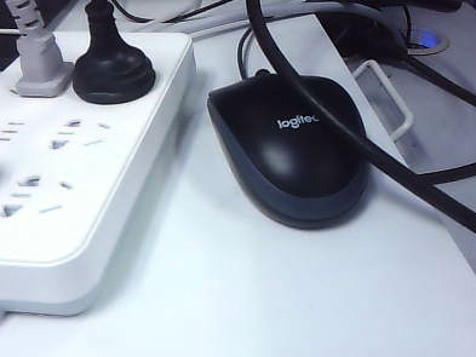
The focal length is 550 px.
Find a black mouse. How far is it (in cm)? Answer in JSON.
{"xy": [291, 144], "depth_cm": 21.3}
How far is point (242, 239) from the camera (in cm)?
21.5
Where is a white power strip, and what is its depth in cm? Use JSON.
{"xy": [18, 193], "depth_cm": 19.5}
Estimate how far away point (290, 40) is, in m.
0.37
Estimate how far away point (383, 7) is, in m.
0.50
